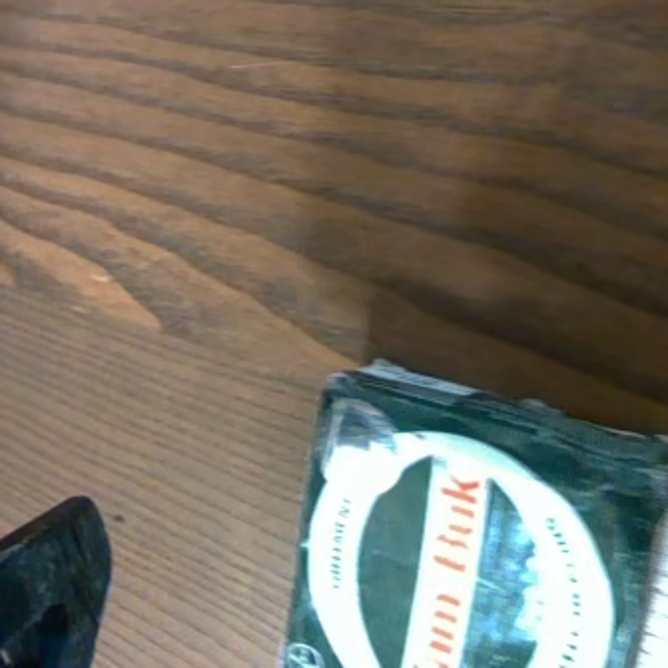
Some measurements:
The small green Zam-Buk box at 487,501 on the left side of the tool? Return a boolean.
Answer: false
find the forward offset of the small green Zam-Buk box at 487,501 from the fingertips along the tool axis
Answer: Looks like 0.011 m.
